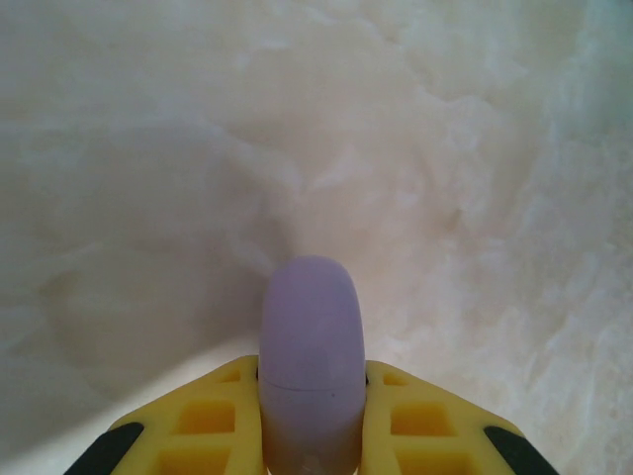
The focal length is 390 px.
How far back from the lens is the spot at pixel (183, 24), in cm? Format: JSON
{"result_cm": 9.3}
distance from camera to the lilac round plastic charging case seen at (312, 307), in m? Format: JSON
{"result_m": 0.076}
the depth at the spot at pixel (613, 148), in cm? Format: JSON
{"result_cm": 23.2}
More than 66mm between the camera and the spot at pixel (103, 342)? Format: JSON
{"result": true}
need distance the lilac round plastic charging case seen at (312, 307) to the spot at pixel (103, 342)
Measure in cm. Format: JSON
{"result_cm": 5.2}
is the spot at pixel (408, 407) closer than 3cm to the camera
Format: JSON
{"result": false}
